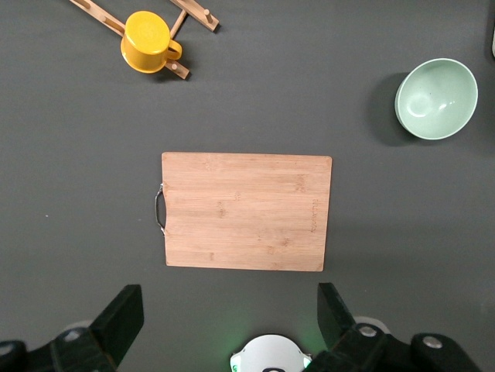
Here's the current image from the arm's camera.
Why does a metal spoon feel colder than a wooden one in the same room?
Metal conducts heat away from your hand faster than wood does, so it feels colder even at the same temperature.
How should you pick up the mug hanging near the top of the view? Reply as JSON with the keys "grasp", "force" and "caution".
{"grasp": "pinch the handle or the rim", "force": "gentle but firm", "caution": "ease it clear of the wooden rack before moving away, and don't knock it"}
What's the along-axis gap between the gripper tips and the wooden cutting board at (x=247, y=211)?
441 millimetres.
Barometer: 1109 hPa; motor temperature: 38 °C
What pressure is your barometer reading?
The barometer is reading 1109 hPa.
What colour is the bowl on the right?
Pale mint green
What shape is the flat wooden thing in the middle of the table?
It's roughly a rectangle, with a metal handle on its left side.
